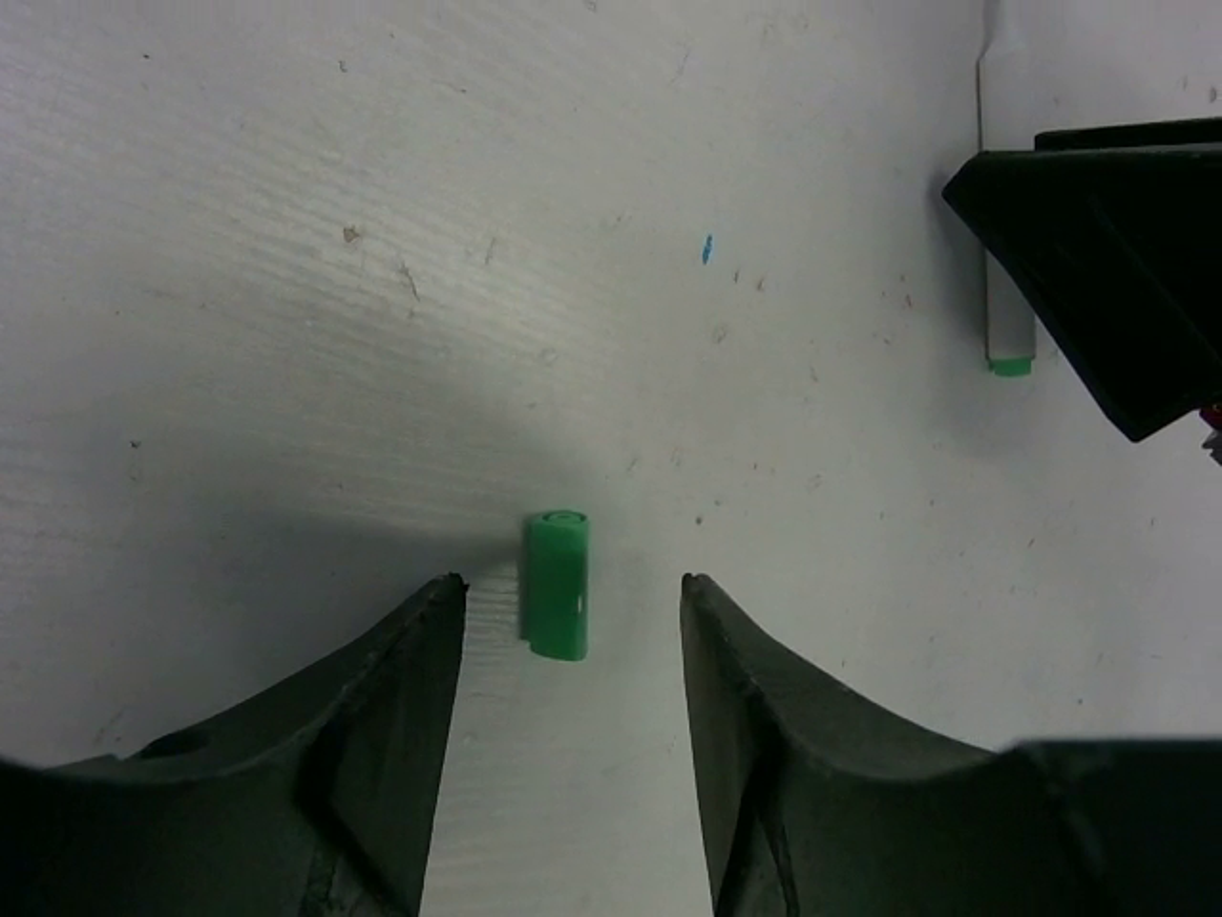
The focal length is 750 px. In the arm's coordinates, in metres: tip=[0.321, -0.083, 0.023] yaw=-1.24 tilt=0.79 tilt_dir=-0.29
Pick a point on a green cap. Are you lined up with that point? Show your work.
Green cap: pixel (558, 583)
Where the gripper would land if it went straight down: (563, 574)
Error right in the picture: about -0.001 m
Error up in the picture: about -0.002 m
Picture right, in the arm's axes = (cos(yaw), sin(yaw)) = (cos(-1.24), sin(-1.24)) = (0.325, -0.946)
Picture up, in the arm's axes = (-sin(yaw), cos(yaw)) = (0.946, 0.325)
Move = error right * picture right + error up * picture up = -0.001 * (0.325, -0.946) + (-0.002) * (0.946, 0.325) = (-0.002, 0.000) m
Goal = tip + move = (0.321, -0.083) + (-0.002, 0.000) = (0.319, -0.083) m
Length of the move = sqrt((-0.002)^2 + 0.000^2) = 0.002 m
Lined up (within 0.02 m)? 0.002 < 0.02, so yes
